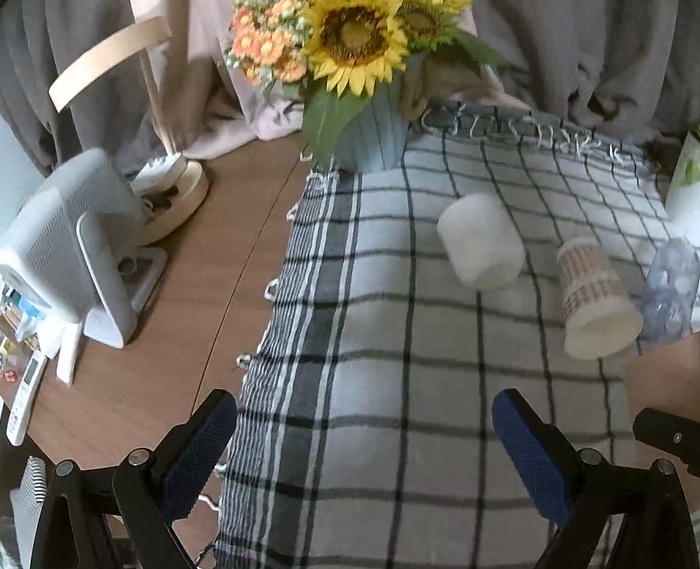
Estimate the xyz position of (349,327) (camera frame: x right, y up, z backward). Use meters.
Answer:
(0.000, -0.035, -0.259)

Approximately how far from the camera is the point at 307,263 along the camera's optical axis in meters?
0.306

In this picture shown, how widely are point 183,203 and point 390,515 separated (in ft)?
1.420

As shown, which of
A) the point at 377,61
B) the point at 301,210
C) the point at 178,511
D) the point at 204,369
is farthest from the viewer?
the point at 301,210

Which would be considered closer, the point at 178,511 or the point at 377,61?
the point at 178,511

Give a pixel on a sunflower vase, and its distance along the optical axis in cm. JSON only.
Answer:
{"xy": [368, 126], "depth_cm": 32.8}

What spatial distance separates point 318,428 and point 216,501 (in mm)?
108

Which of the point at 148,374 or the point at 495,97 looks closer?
the point at 148,374

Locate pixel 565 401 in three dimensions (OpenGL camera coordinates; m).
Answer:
(0.172, -0.091, -0.192)

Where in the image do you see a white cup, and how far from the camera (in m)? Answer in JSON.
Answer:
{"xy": [479, 240], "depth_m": 0.230}

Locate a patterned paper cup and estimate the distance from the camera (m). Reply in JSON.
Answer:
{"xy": [592, 296], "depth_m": 0.182}

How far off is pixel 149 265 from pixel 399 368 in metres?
0.328

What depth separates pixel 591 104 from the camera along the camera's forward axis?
336 mm

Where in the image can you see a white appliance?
(74, 243)

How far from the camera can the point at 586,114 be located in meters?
0.352

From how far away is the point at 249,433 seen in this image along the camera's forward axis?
0.704ft

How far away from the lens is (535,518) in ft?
0.474

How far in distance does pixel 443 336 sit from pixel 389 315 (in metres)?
0.048

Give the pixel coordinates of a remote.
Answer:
(26, 394)

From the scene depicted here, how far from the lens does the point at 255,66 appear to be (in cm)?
20.9

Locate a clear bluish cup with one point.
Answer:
(669, 288)

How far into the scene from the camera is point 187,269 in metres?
0.339

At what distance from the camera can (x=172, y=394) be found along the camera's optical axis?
0.803ft
